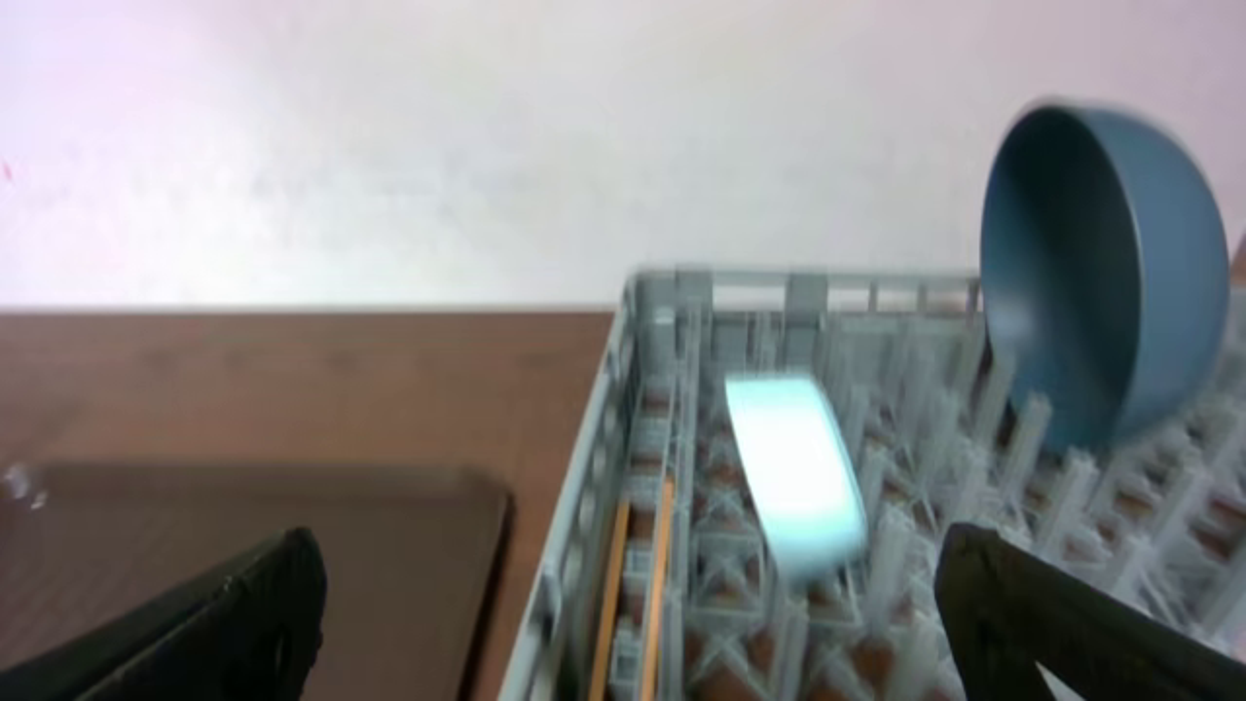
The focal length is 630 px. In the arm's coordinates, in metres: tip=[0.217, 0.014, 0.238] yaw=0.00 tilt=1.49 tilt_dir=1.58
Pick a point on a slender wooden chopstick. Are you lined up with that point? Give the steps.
Slender wooden chopstick: pixel (625, 507)
Spot straight below the gripper: below the picture
Gap right in the picture ≈ -0.012 m
Gap up in the picture ≈ 0.244 m
Picture right, in the arm's axes = (cos(yaw), sin(yaw)) = (cos(0.00), sin(0.00)) = (1.000, 0.000)
Picture up, in the arm's axes = (-sin(yaw), cos(yaw)) = (0.000, 1.000)
Move = gap right × picture right + gap up × picture up = -0.012 × (1.000, 0.000) + 0.244 × (0.000, 1.000) = (-0.012, 0.244) m
New position = tip + move = (0.217, 0.014) + (-0.012, 0.244) = (0.205, 0.258) m
Distance to move = √((-0.012)² + 0.244²) = 0.244 m
Lined up (within 0.02 m)? 0.244 ≥ 0.02, so no
